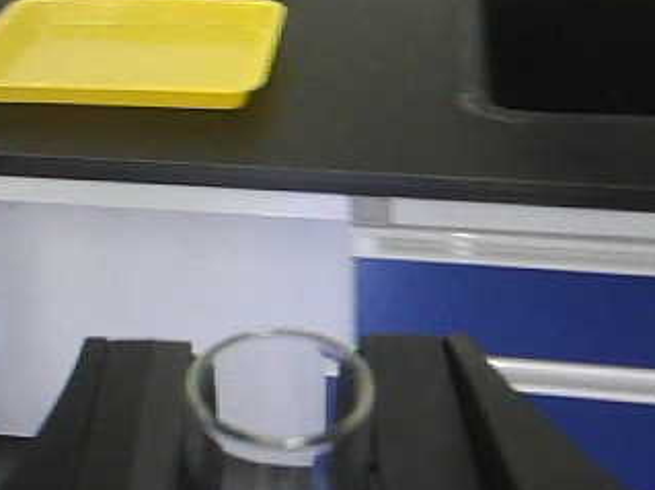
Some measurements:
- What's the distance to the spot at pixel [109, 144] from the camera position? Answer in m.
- 0.954 m.
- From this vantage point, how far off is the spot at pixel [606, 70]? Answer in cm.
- 138.1 cm.
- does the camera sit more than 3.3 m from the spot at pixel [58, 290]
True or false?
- False.
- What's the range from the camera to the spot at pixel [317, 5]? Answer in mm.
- 1258 mm.
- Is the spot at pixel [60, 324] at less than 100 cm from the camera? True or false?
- False.
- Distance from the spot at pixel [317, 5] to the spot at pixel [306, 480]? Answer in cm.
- 119.9 cm.
